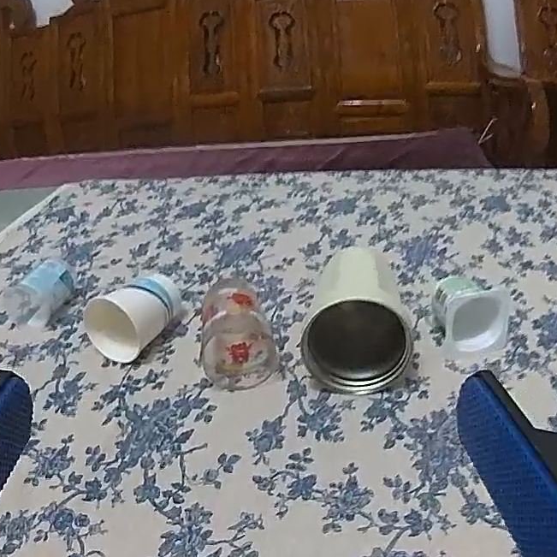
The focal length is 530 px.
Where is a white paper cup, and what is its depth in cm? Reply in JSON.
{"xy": [121, 320], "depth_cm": 48.1}
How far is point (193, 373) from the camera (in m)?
0.469
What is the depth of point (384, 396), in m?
0.409
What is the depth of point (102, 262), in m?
0.698
